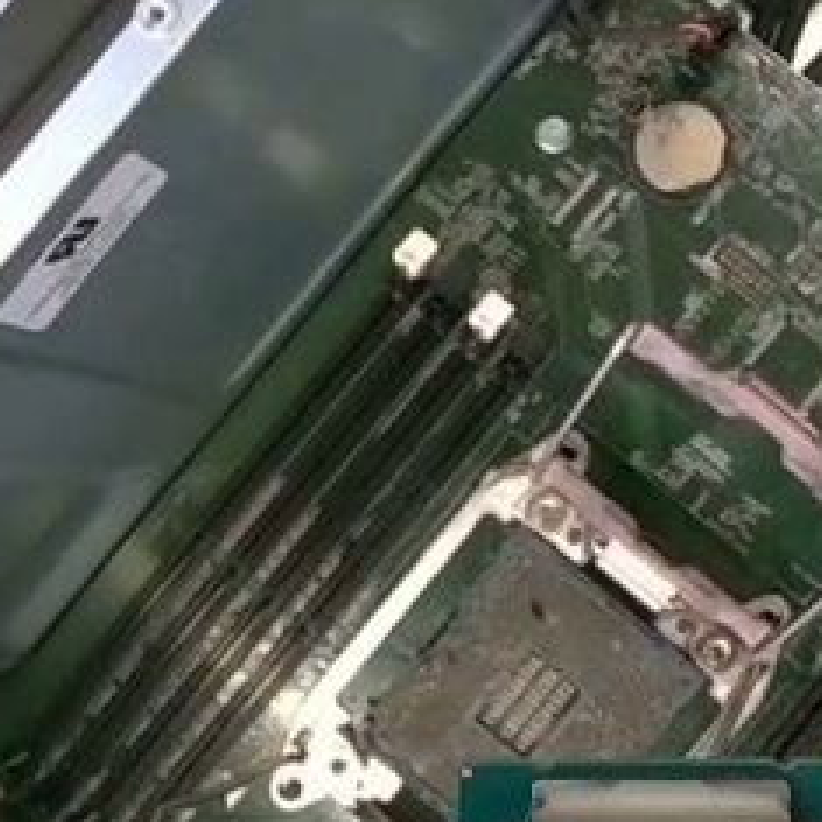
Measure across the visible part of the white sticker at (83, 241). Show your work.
Real size ≈ 3.0 cm
Edge pixels: (14, 327), (149, 162)
Size in pixels = √((149 − 14)² + (327 − 162)²) = 213 px
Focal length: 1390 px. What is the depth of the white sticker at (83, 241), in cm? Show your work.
Depth = focal length × real size / size in pixels = 1390 × 3.0 / 213 = 19.6 cm
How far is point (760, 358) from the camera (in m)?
0.301
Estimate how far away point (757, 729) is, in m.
0.296
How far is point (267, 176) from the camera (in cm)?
23.8
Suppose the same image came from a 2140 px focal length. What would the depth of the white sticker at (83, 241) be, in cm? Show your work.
Depth = focal length × real size / size in pixels = 2140 × 3.0 / 213 = 30.1 cm
